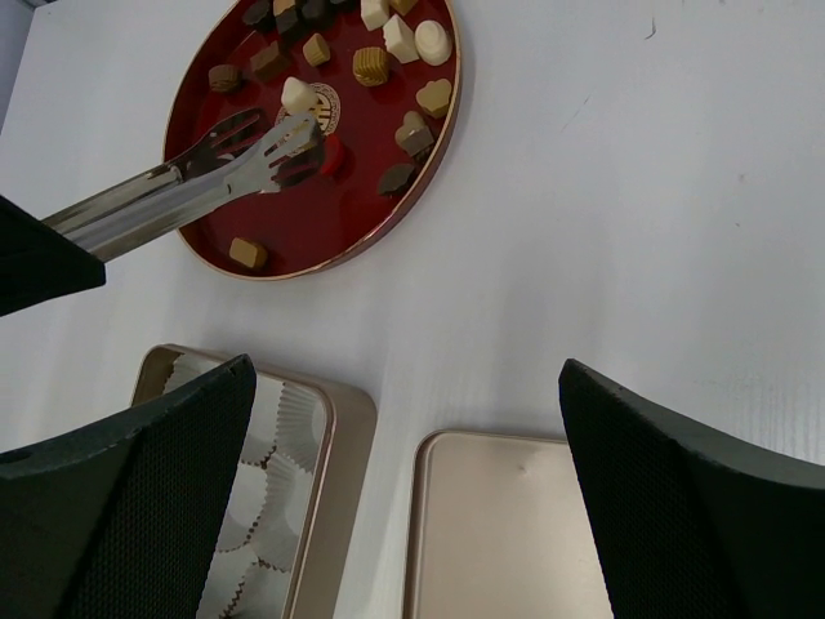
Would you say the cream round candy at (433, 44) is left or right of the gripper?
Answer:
My answer: right.
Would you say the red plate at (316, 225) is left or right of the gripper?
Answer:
My answer: left.
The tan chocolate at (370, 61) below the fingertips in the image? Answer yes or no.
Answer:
No.
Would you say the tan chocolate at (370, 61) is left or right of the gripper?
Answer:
My answer: left.
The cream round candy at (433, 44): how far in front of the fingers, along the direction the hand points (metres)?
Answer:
0.322 metres from the fingertips.
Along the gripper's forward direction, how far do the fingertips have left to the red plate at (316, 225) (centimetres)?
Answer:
23.5 centimetres along the approach axis.
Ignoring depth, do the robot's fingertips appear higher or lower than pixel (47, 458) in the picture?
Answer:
In the picture, the robot's fingertips appear higher than pixel (47, 458).
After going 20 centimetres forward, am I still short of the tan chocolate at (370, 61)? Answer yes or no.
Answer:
Yes
